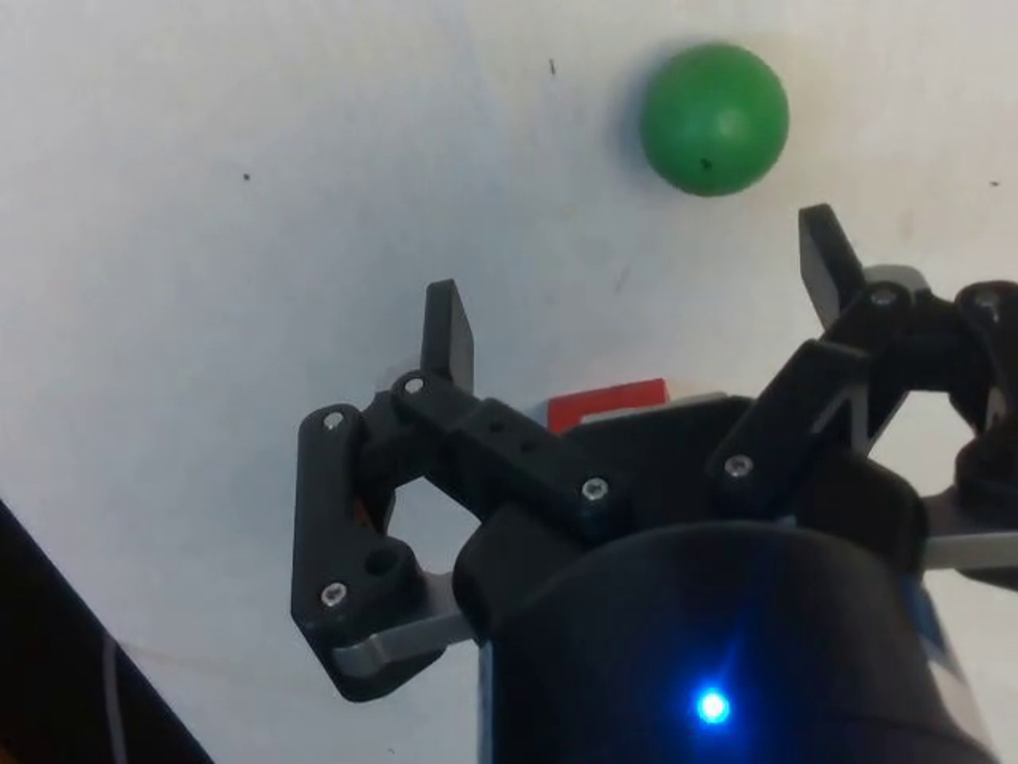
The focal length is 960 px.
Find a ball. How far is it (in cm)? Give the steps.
Pixel: (714, 118)
Edge pixels: (714, 43), (714, 196)
Size in pixels = 196 - 43 = 153 px
Real size ≈ 4.3 cm
Distance = focal length * real size / size in pixels = 960 * 4.3 / 153 = 27.0 cm
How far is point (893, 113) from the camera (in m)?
0.31
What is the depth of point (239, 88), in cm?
31.7
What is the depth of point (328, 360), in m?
0.40
